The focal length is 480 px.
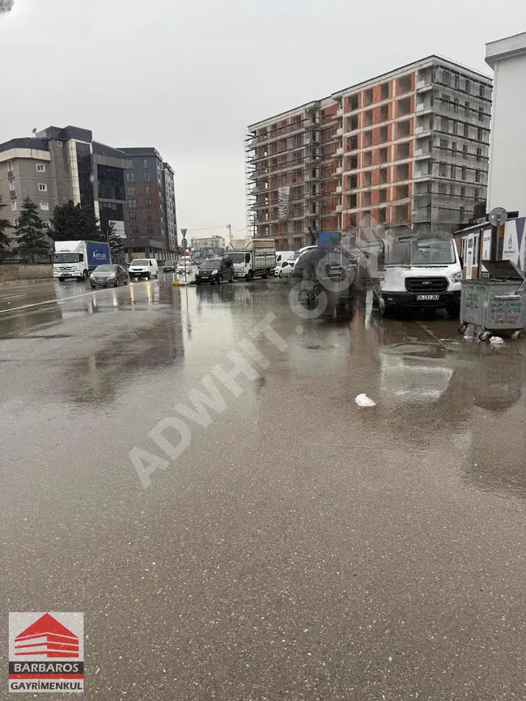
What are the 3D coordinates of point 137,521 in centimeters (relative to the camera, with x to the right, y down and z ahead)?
(-85, 116, 327)

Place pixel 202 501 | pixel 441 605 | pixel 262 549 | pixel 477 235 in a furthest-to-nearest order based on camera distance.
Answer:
pixel 477 235
pixel 202 501
pixel 262 549
pixel 441 605

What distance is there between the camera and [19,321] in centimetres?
1449

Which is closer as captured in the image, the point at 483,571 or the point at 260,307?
the point at 483,571

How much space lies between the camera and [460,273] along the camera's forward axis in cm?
1249

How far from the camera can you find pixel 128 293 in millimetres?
26672

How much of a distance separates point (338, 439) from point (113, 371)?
14.7ft

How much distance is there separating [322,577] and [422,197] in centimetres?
6146

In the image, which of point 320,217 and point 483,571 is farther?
point 320,217

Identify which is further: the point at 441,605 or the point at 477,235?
the point at 477,235

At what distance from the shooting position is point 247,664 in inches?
83.8

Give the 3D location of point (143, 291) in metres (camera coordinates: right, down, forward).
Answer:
(-6.95, -3.41, 28.05)

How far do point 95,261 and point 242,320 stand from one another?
3574 centimetres

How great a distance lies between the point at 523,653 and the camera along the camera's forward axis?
85.5 inches

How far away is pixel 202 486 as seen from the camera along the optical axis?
12.3 ft

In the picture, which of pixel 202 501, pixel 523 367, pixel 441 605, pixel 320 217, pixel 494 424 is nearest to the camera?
pixel 441 605

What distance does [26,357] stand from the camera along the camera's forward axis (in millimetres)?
9102

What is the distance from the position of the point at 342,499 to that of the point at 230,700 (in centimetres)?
176

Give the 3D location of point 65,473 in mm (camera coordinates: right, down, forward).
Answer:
(-1647, 1027, 4012)

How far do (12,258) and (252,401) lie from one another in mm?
60991

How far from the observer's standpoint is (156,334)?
38.3 ft

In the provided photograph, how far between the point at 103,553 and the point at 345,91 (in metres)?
73.6

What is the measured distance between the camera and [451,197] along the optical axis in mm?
59281
